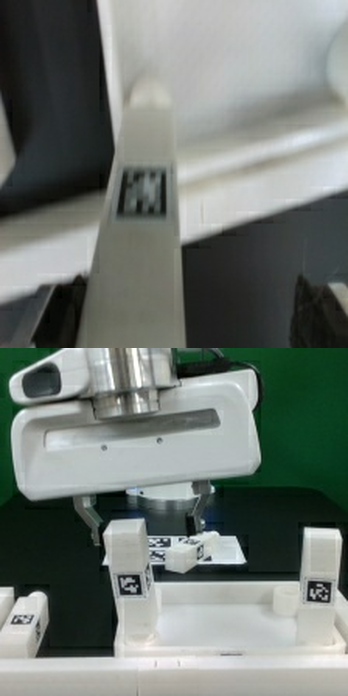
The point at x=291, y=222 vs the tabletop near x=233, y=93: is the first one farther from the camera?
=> Yes
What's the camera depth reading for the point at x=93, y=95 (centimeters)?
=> Roughly 18.6 cm
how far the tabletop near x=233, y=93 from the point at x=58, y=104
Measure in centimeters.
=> Roughly 13.5 cm
